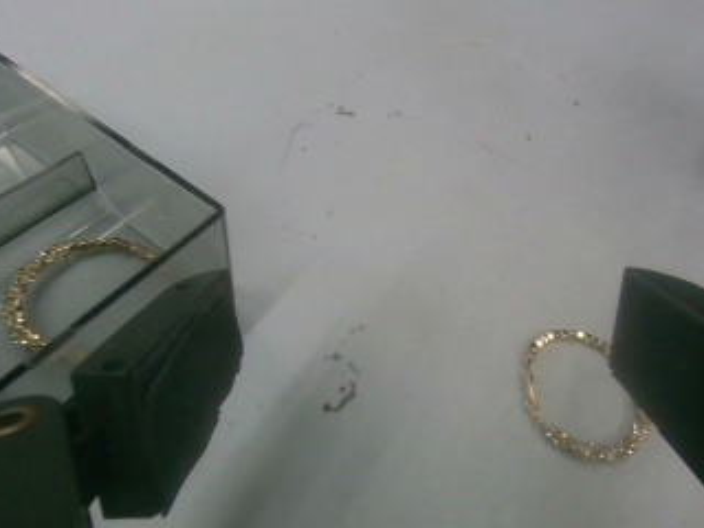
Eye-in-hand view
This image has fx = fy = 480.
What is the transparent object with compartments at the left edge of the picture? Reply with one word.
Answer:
Box
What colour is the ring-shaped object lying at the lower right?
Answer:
The ring-shaped object at the lower right is gold.
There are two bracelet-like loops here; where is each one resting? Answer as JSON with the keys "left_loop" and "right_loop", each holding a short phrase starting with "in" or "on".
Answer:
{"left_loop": "in the clear container", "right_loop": "on the white surface"}
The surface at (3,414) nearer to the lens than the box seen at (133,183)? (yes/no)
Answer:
Yes.
